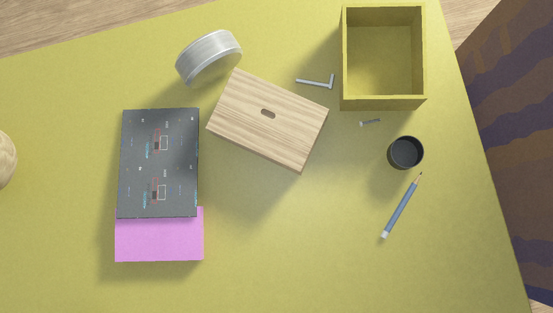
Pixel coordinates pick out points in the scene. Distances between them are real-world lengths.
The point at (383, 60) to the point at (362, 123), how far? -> 0.090 m
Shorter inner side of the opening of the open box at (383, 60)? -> 0.090 m
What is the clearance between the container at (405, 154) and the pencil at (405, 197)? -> 0.012 m
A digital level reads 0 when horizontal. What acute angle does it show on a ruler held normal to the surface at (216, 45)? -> 67°
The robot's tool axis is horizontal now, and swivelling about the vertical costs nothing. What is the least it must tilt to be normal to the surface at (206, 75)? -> 0°
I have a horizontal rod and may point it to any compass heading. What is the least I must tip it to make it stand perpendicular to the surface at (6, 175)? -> 4°
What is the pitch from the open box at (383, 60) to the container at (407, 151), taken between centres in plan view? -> 0.121 m
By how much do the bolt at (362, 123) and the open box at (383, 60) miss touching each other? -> 0.010 m
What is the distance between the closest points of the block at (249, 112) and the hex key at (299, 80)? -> 0.025 m
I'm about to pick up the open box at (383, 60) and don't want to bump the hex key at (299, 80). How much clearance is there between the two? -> 0.006 m
